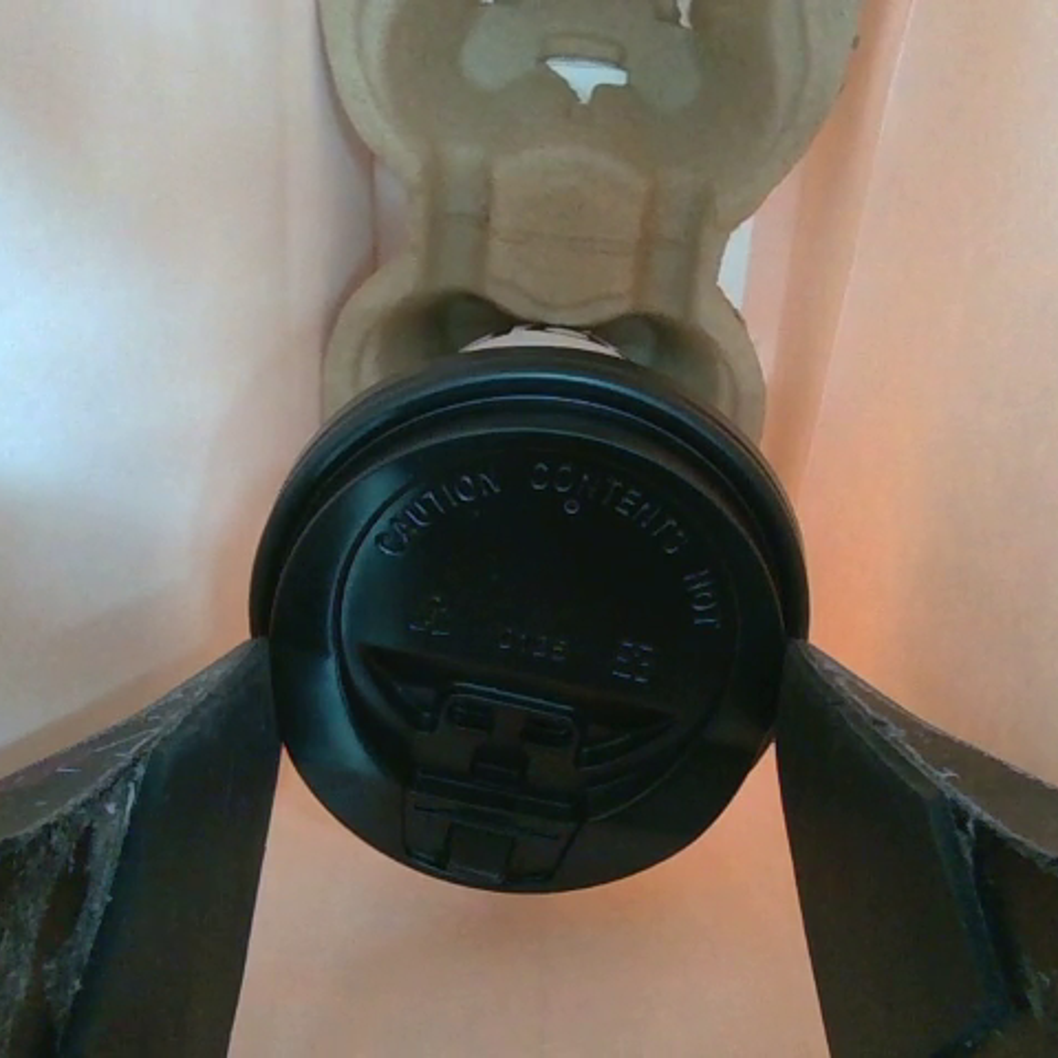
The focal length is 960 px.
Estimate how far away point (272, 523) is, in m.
0.140
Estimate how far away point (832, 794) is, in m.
0.118
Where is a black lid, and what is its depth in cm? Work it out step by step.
Pixel: (527, 571)
Edges: (435, 874), (611, 357)
Span in pixels = √((611 - 435)² + (874 - 357)²) = 546 px
Physical span ≈ 8.3 cm
Depth = focal length × physical span / span in pixels = 960 × 8.3 / 546 = 14.6 cm
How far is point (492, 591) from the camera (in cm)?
13.8
